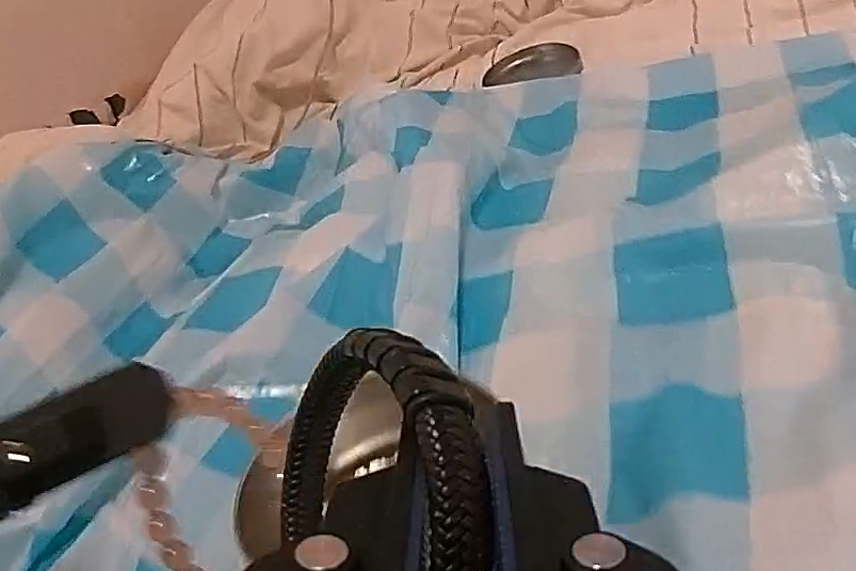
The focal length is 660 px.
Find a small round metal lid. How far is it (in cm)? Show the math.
Pixel: (548, 59)
Edge pixels: (488, 69), (579, 55)
Apparent size = sqrt((579 - 488)**2 + (69 - 55)**2) = 92 px
True size ~ 9.4 cm
Distance from the camera = focal length * true size / apparent size = 660 * 9.4 / 92 = 67.4 cm
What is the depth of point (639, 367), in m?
0.259
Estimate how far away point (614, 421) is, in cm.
24.1
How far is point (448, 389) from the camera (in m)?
0.114
